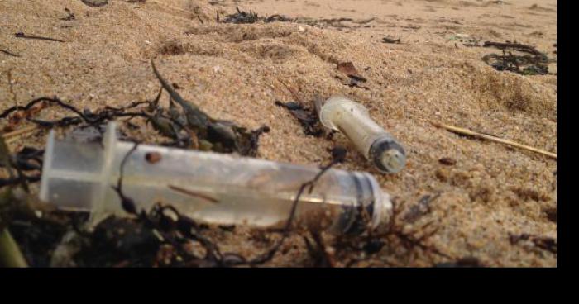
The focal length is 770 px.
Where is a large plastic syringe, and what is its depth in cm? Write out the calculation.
Pixel: (208, 185)
Edge pixels: (45, 168), (389, 205)
Span in the image = sqrt((389 - 45)^2 + (205 - 168)^2) = 346 px
True span ≈ 11.5 cm
Distance = focal length * true span / span in the image = 770 * 11.5 / 346 = 25.6 cm
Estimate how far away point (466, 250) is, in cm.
26.3
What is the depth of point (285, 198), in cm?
25.5
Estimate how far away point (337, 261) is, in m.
0.256
